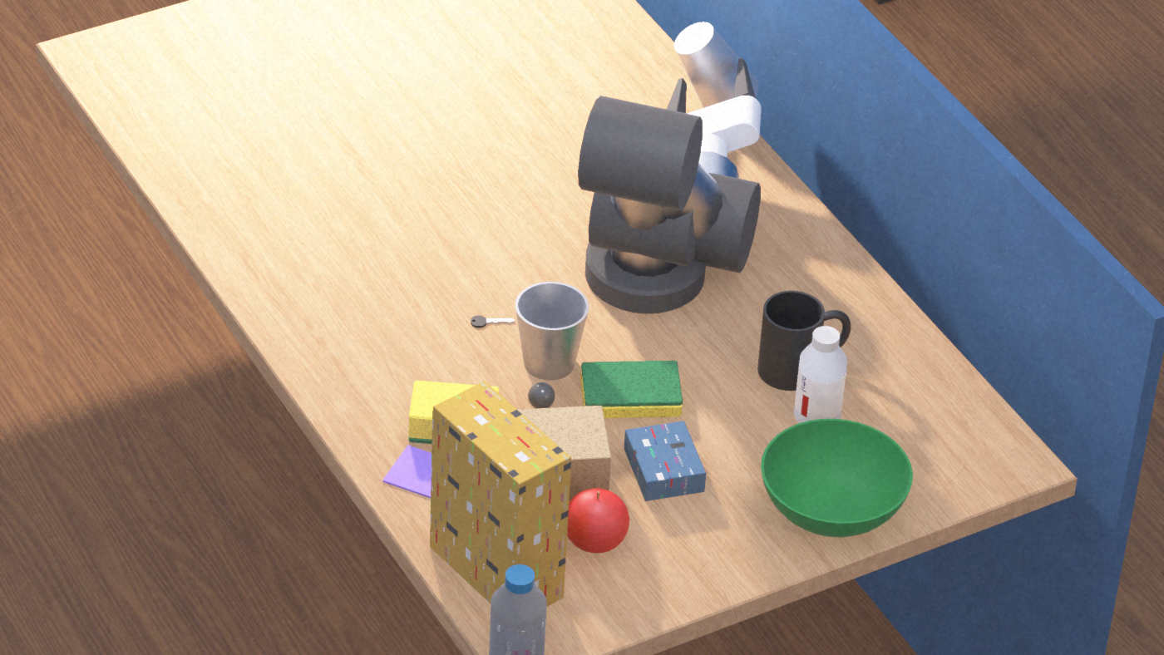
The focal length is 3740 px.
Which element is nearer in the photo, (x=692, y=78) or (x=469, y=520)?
(x=469, y=520)

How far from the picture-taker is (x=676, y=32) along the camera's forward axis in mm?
4850

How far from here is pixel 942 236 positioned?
14.386ft

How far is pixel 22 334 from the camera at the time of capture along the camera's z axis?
515.5cm

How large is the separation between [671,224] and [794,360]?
0.212 metres

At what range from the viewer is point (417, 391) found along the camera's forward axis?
13.615 ft

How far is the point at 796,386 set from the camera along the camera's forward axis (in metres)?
4.232

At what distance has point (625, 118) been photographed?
4.136m

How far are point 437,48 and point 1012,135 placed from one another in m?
1.216

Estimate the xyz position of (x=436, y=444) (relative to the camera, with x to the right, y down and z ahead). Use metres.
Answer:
(-0.153, 0.122, 3.915)

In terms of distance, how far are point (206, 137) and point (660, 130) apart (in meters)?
0.679

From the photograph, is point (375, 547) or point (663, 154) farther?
point (375, 547)

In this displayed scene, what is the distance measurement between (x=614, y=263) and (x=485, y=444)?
0.544 m

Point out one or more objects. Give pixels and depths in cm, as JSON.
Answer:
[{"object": "tile", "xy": [411, 471], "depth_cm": 410.6}]

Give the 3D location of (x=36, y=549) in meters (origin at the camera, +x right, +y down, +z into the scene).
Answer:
(-0.706, 0.288, 4.843)

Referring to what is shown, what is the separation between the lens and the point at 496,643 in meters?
3.853

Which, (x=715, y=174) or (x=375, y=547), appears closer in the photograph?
(x=715, y=174)

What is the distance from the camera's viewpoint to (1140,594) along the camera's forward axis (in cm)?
486.5
